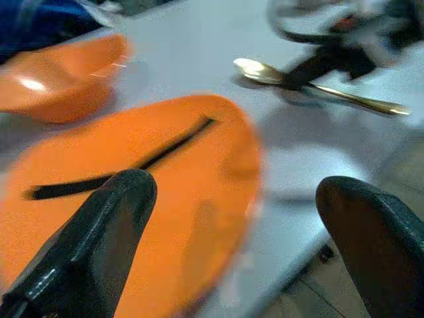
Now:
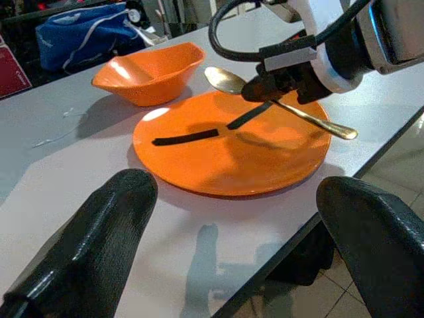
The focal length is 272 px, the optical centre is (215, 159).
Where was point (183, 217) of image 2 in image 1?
out of view
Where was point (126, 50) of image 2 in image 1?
[74, 32]
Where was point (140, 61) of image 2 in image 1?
[59, 59]
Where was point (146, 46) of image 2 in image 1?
[99, 26]
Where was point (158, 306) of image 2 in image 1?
out of view
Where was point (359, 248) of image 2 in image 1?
on the gripper
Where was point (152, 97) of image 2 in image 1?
[54, 116]
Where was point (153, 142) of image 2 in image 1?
[32, 194]
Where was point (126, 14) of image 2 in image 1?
out of view
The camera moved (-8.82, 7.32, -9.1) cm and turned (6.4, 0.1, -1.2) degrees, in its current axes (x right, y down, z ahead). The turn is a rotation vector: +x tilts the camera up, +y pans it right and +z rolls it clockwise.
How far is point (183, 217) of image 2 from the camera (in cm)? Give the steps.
Match in image 1: out of view, so can't triangulate
Estimated depth ~ 23.3 cm
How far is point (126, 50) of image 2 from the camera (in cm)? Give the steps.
Match in image 1: (74, 32)
Lens distortion: small
With the camera's turn undone = (74, 32) rotated by (-6.4, -0.1, 1.2) degrees = (82, 64)
Disparity in x = 82 - 126 = -44 px
Pixels from centre = 82 - 215 = -133 px
Depth = (focal length * move right - pixels from centre * move ahead) / disparity = (272 * (-8.82) - (-133) * (-9.1)) / (-44) = (-2399.04 - 1210.3) / (-44) = -3609.34 / (-44) = 82.0 cm
